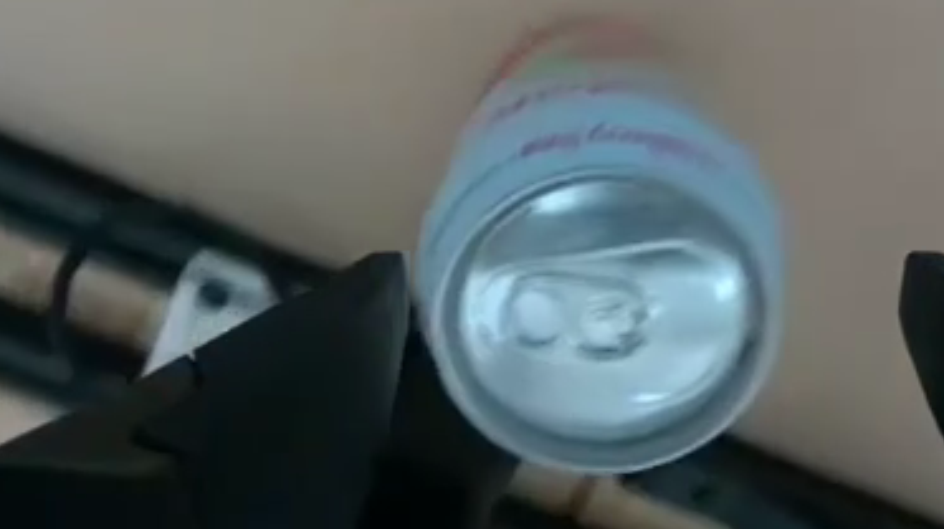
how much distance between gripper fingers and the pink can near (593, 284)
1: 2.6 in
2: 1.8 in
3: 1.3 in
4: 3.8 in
3
